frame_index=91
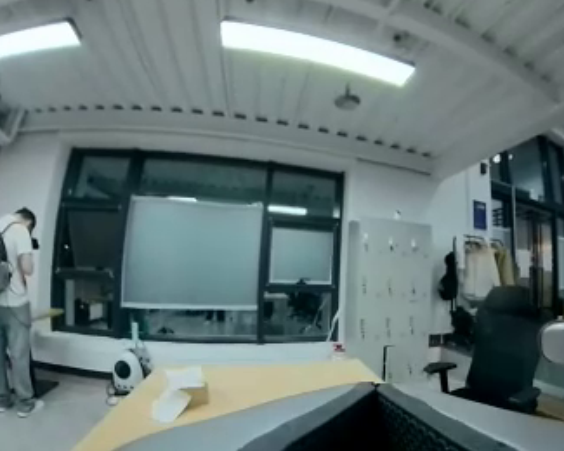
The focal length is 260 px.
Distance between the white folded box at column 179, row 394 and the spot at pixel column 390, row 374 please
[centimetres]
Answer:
They're about 233 centimeters apart.
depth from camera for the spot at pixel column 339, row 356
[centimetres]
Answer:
Roughly 232 centimeters from the viewpoint.
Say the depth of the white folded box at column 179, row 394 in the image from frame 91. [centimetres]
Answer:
77 centimeters.
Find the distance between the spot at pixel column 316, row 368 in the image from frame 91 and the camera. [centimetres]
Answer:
Maybe 116 centimeters.
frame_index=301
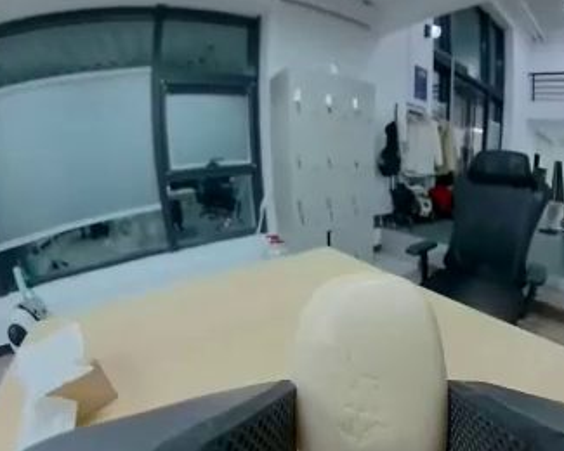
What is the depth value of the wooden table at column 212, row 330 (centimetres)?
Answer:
It's about 56 centimeters away.
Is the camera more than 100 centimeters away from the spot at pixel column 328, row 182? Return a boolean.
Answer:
True
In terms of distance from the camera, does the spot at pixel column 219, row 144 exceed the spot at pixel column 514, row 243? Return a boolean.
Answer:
True
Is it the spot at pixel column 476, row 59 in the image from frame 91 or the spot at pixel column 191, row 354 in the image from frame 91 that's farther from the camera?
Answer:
The spot at pixel column 191, row 354 in the image from frame 91 lies farther out.
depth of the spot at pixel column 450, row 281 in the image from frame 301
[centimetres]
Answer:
That's 113 centimeters.
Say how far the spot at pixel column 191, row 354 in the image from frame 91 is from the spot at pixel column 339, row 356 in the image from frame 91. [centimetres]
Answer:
Looks like 166 centimeters.
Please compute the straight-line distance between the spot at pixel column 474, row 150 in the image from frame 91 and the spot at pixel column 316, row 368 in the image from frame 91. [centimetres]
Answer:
Best guess: 285 centimeters.
